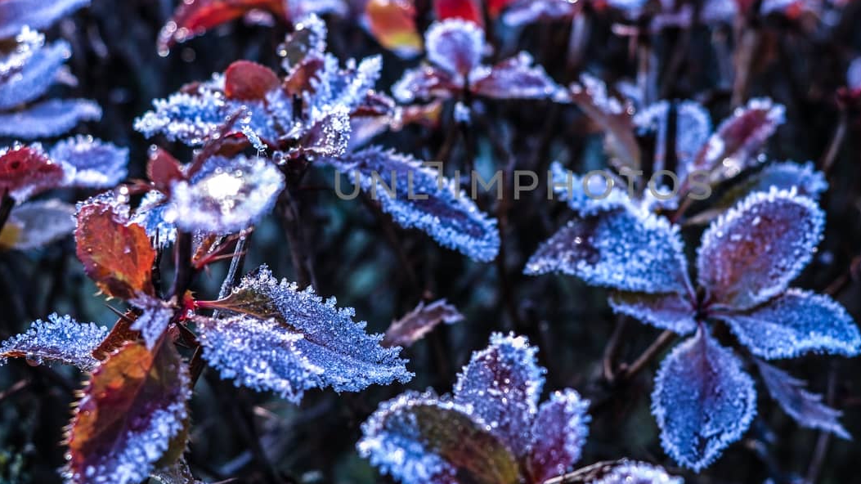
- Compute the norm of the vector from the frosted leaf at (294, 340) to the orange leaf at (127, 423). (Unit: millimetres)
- Looks like 25 mm.
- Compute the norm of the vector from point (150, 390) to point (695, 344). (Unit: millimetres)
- Looks like 89 mm.
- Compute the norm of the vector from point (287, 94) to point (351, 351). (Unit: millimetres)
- Looks like 49 mm.
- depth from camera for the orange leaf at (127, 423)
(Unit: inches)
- I'd say 7.2 in.
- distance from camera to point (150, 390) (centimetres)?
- 18.7 cm or so.
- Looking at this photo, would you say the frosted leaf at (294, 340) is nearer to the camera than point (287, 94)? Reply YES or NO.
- YES
